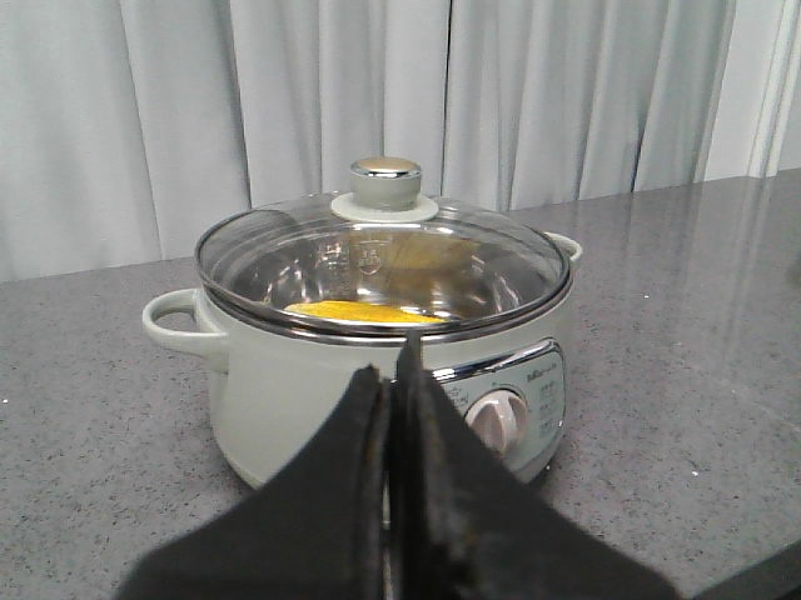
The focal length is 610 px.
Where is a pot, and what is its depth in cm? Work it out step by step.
Pixel: (288, 384)
Edge pixels: (144, 325), (571, 316)
Span in pixels = sqrt((571 - 144)**2 + (325 - 316)**2) = 427 px
Actual span ~ 24.3 cm
Depth = focal length * actual span / span in pixels = 610 * 24.3 / 427 = 34.7 cm
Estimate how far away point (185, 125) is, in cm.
74.2
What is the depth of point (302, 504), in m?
0.070
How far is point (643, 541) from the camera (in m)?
0.357
